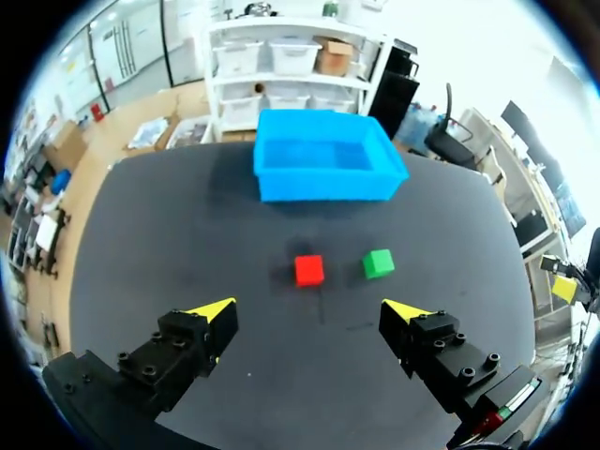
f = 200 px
**Shooting from very close at one fixed distance, which of the blue plastic box near (x=313, y=155) or the red cube near (x=309, y=266) would need more photos stitched together to cover all of it?**
the blue plastic box

**Which of the red cube near (x=309, y=266) or the blue plastic box near (x=313, y=155) would be the wrong answer to 'which is bigger in real life?'**
the red cube

